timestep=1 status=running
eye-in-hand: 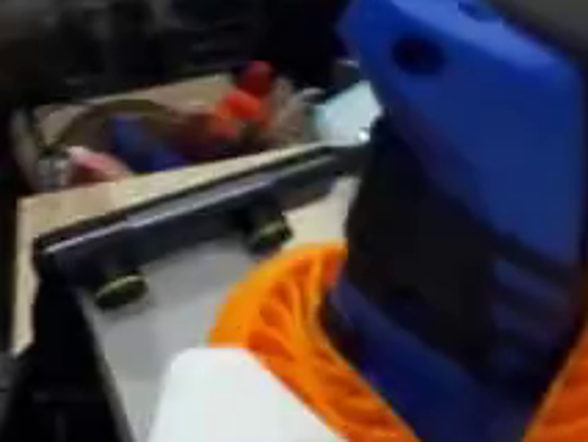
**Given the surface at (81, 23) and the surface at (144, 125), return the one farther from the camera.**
the surface at (81, 23)

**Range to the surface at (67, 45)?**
roughly 2.88 metres

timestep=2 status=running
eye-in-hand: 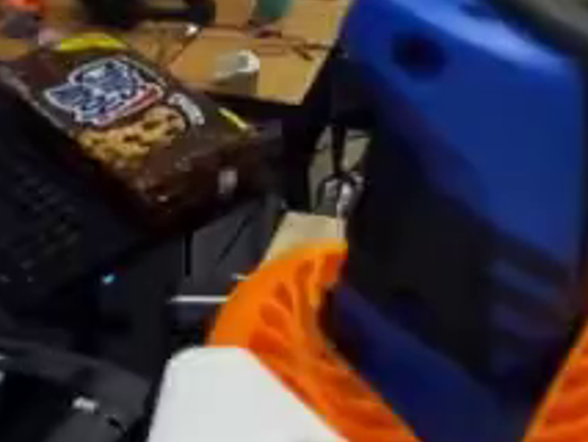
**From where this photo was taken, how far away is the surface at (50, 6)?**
roughly 1.70 metres

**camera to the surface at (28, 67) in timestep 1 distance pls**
roughly 2.81 metres

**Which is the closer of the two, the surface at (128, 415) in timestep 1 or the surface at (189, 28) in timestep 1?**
the surface at (128, 415) in timestep 1

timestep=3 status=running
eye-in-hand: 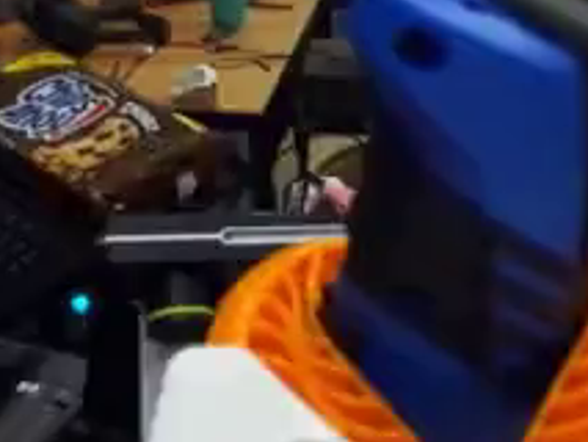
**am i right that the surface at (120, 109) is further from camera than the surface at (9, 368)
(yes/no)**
yes

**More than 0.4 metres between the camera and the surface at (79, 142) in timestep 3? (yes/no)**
yes

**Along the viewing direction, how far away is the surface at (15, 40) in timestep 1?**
roughly 2.89 metres

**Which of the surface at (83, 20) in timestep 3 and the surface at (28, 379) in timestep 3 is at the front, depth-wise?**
the surface at (28, 379) in timestep 3

